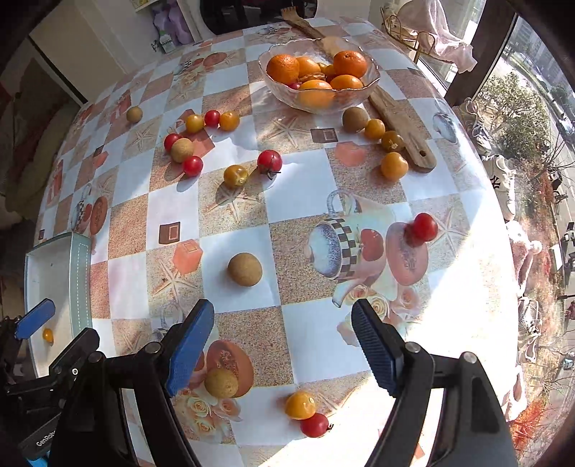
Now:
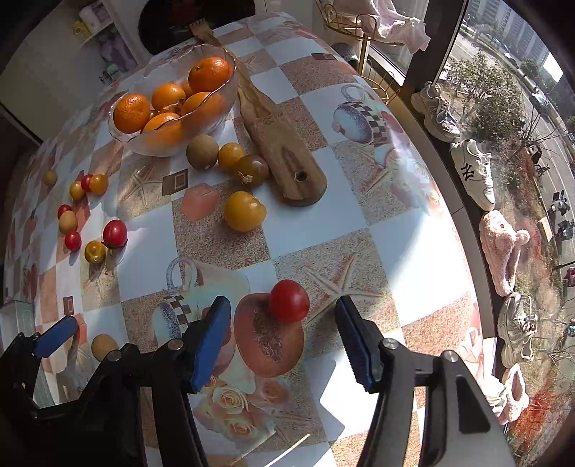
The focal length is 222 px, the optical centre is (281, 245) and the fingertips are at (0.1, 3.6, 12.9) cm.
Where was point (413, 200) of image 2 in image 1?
[481, 183]
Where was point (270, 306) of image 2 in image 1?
[412, 231]
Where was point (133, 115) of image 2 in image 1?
[292, 71]
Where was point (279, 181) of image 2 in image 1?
[410, 153]
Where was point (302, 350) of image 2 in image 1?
[427, 265]
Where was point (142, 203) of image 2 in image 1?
[292, 144]
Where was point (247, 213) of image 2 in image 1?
[399, 168]
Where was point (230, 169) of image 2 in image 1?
[375, 136]
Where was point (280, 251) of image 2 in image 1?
[412, 197]
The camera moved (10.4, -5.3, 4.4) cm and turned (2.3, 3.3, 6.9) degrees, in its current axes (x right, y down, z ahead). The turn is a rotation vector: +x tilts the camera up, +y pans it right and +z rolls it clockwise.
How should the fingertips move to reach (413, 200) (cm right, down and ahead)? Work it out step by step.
Match in image 1: (481, 183)
Lens distortion: too large to triangulate
Estimated depth ~ 12.8 cm
Right of the camera ~ 8.9 cm
Down from the camera ~ -3.0 cm
Offset = (right, down, depth) - fingertips = (8.9, -3.0, 12.8) - (0.1, 3.6, 12.9) = (8.8, -6.6, -0.1) cm
Between the fingers? no
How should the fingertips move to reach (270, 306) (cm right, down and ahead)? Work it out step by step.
Match in image 1: (412, 231)
Lens distortion: too large to triangulate
Estimated depth ~ 11.9 cm
Right of the camera = (x - centre x) * depth / focal length = (270 - 281) * 11.9 / 222 = -0.6 cm
Down from the camera = (y - centre y) * depth / focal length = (306 - 245) * 11.9 / 222 = 3.3 cm
Offset = (right, down, depth) - fingertips = (-0.6, 3.3, 11.9) - (0.1, 3.6, 12.9) = (-0.7, -0.3, -1.0) cm
Between the fingers? yes
